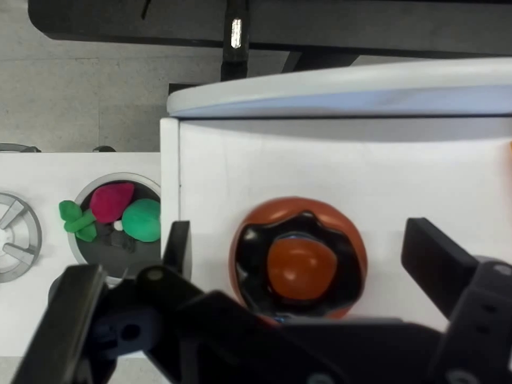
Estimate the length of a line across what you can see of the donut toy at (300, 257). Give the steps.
Actual size ≈ 5.8 cm
Edge pixels: (229, 262), (365, 254)
Apparent size = √((365 - 229)² + (262 - 254)²) = 136 px
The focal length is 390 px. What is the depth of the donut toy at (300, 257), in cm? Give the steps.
Distance from the camera = focal length × actual size / apparent size = 390 × 5.8 / 136 = 16.6 cm
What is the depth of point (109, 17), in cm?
29.9
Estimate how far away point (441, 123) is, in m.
0.185
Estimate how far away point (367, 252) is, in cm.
18.9
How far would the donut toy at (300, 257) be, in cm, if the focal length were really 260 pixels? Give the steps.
Distance from the camera = focal length × actual size / apparent size = 260 × 5.8 / 136 = 11.1 cm
